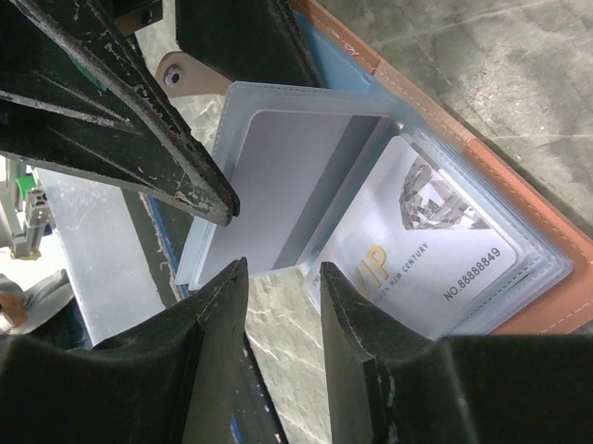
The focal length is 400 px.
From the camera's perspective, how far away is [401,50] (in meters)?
0.14

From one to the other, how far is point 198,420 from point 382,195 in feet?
0.31

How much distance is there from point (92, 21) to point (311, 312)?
160 mm

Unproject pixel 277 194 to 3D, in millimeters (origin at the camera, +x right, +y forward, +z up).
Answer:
(-7, 143, 10)

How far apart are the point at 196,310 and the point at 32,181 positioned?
82.6cm

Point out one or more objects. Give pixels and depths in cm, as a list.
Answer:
- grey-white card (416, 245): 13.3 cm

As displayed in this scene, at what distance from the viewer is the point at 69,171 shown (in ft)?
0.41

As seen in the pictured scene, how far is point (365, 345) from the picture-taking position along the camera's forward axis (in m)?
0.07

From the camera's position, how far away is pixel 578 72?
0.10 metres

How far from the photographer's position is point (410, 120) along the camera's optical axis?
5.53 inches

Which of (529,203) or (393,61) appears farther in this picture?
(393,61)

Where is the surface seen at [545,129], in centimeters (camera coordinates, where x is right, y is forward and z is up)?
(6.9, 11.1, 2.6)

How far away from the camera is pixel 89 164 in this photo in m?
0.12

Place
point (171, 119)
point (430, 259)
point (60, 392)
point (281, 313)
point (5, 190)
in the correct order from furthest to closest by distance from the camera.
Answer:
point (5, 190) → point (281, 313) → point (430, 259) → point (171, 119) → point (60, 392)

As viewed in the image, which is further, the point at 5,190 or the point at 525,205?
the point at 5,190

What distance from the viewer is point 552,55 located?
105 mm

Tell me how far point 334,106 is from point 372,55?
0.114 feet

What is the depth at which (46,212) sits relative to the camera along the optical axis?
0.71 m
